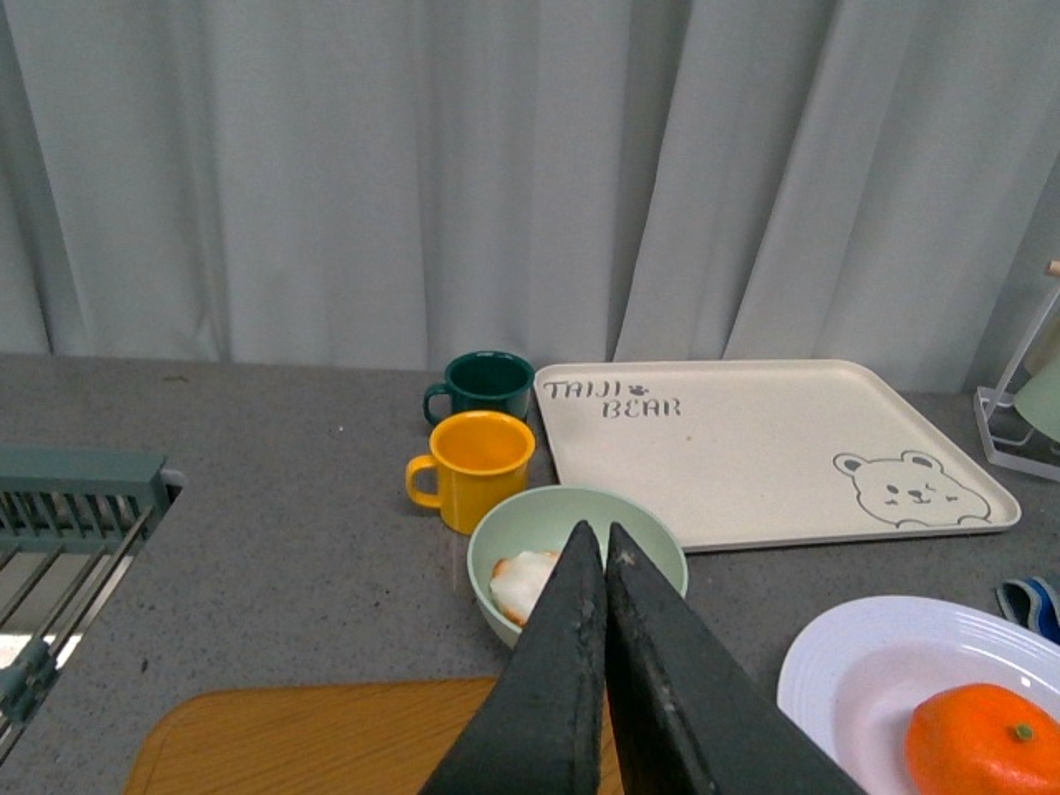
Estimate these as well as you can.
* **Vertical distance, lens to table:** 0.344 m
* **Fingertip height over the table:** 0.276 m
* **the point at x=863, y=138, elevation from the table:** 0.262 m
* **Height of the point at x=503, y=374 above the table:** 0.062 m
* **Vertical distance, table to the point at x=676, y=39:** 0.329 m
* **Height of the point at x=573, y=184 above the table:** 0.209 m
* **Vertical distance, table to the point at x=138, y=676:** 0.000 m
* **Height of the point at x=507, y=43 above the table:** 0.317 m
